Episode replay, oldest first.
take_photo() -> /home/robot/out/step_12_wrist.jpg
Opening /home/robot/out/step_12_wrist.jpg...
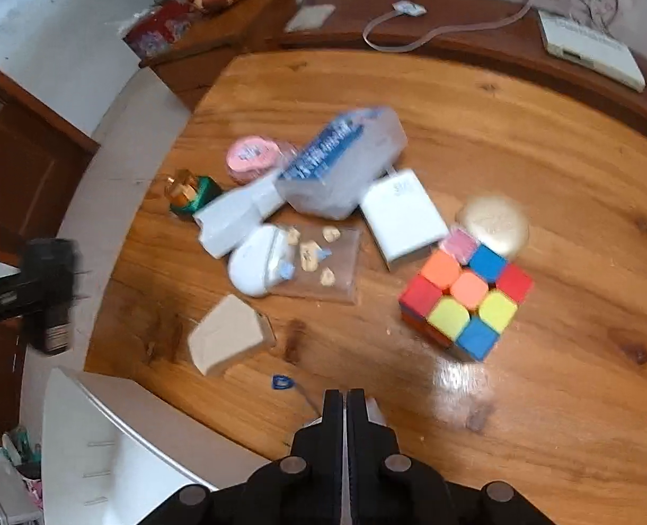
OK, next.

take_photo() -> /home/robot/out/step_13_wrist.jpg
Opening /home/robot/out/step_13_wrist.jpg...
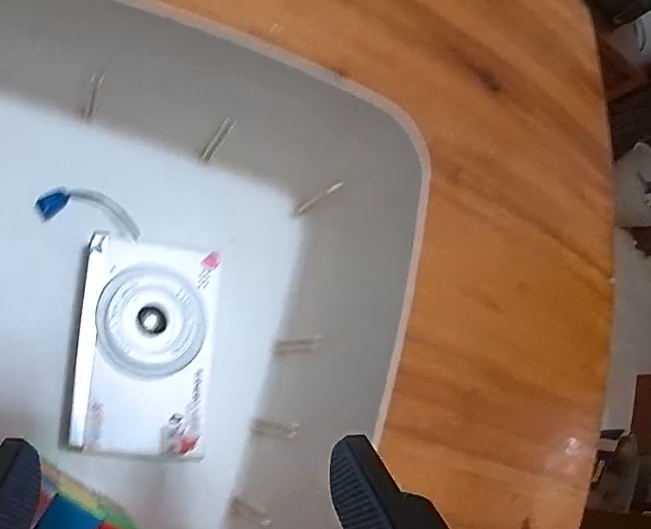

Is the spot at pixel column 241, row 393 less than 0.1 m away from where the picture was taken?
nope
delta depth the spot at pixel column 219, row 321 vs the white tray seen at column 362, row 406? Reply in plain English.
It's 0.055 m farther away.
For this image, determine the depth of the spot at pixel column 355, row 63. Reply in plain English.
0.309 m from the camera.
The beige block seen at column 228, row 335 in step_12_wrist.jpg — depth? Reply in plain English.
0.191 m or so.
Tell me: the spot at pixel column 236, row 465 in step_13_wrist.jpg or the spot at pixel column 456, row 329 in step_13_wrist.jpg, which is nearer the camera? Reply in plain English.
Going with the spot at pixel column 236, row 465 in step_13_wrist.jpg.
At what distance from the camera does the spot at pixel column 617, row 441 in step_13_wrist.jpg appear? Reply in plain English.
It's about 1.064 m away.
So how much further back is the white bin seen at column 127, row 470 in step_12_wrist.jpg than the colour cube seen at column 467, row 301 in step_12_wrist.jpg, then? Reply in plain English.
Around 0.064 m, I think.
